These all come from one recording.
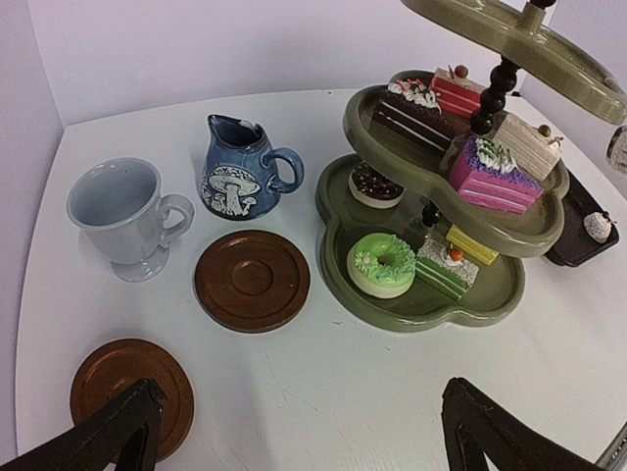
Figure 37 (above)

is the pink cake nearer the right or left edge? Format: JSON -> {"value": "right"}
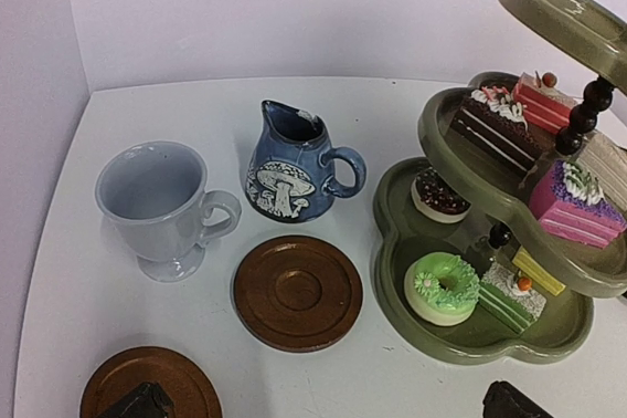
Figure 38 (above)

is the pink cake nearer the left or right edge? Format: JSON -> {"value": "right"}
